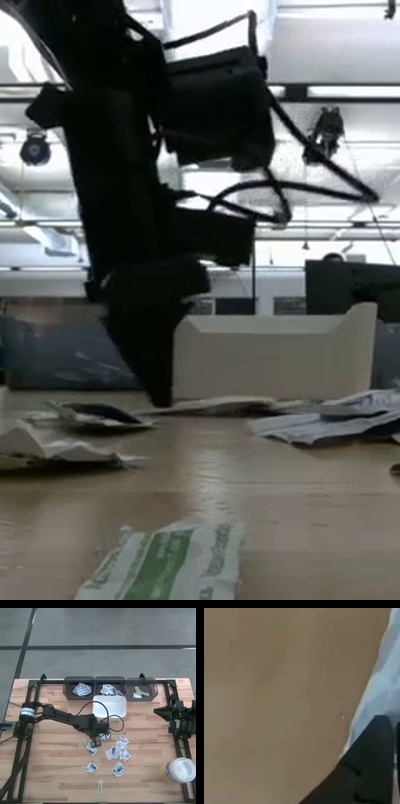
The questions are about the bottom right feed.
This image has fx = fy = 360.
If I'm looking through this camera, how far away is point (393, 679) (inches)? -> 4.0 inches
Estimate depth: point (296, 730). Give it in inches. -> 4.8 inches
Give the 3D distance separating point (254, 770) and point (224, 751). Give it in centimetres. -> 1.2 centimetres
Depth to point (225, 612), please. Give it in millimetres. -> 118 millimetres
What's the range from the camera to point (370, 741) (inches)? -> 3.5 inches
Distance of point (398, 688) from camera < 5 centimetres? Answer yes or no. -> No
